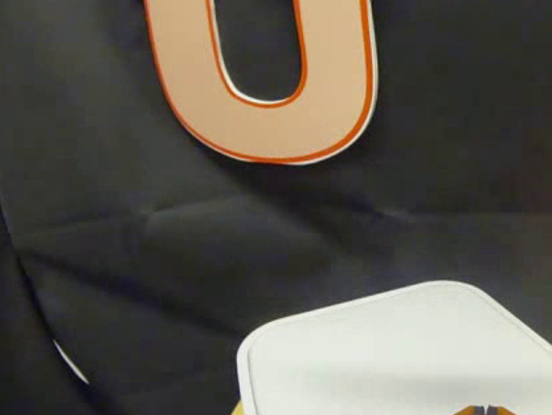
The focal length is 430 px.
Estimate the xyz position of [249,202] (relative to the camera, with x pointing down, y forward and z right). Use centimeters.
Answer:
(-0.7, 50.8, -3.2)

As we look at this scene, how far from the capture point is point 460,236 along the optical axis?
0.416 meters

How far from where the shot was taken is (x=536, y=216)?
1.207ft

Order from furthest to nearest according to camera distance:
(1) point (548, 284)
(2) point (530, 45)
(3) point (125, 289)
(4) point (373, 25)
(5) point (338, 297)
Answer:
1. (3) point (125, 289)
2. (5) point (338, 297)
3. (1) point (548, 284)
4. (4) point (373, 25)
5. (2) point (530, 45)

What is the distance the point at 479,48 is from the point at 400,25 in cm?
7.5

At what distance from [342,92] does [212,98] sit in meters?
0.152

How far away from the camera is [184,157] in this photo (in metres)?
0.512

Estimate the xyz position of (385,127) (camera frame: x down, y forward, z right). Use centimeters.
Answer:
(-8.7, 39.1, 10.2)

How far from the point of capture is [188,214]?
539 millimetres

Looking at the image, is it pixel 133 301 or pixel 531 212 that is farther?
pixel 133 301

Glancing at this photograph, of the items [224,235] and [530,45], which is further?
[224,235]

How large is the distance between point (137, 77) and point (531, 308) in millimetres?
578

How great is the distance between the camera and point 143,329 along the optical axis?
2.086 feet

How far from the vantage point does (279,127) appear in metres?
0.434

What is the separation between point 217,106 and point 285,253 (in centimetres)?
21.0

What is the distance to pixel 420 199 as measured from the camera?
1.362 feet

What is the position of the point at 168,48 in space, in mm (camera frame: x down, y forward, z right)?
(-192, 445, -140)

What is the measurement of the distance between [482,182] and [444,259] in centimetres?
11.5

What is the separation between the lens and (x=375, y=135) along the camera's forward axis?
400 millimetres

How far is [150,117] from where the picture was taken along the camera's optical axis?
1.647ft

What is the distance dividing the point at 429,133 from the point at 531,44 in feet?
0.444

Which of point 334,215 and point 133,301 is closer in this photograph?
point 334,215

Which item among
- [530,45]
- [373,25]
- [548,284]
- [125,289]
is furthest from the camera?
[125,289]
